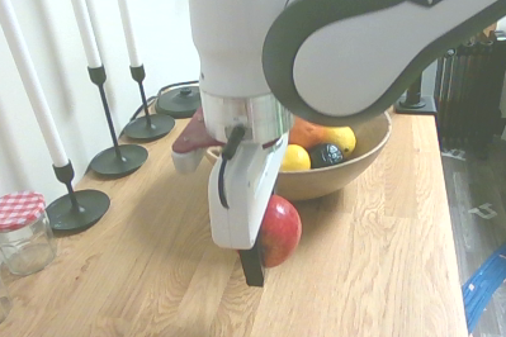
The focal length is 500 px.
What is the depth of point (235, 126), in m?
0.450
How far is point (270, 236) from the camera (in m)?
0.599
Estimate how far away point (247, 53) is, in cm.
41.9
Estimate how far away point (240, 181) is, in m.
0.421
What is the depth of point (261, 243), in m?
0.517
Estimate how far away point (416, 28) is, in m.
0.317
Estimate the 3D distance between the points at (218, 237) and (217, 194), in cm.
4.3
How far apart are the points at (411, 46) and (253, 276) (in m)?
0.324
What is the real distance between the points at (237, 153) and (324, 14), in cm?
16.6
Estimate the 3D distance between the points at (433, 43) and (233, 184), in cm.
19.4
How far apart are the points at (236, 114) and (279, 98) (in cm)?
9.1
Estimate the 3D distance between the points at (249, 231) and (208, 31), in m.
0.173
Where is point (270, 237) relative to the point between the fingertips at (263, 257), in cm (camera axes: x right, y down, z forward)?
0.9, -1.9, 2.1
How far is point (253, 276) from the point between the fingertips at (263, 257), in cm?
3.7
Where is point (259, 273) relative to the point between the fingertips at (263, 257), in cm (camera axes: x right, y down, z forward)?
-0.4, 0.7, -4.0
